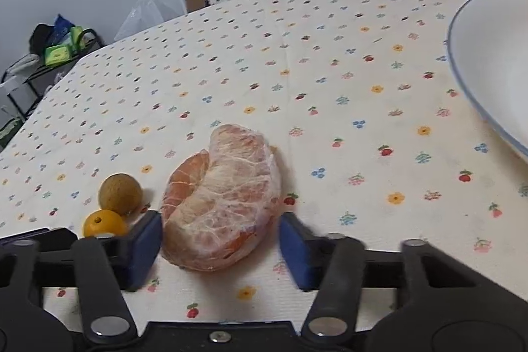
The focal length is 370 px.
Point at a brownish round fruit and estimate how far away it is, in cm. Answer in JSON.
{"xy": [119, 193], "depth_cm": 21.2}
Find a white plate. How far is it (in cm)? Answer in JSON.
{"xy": [497, 36], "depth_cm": 17.8}
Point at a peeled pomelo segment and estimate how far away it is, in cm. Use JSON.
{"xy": [219, 207], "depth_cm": 16.8}
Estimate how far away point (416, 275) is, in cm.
7.0
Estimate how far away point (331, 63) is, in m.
0.265
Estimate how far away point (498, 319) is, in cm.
4.7
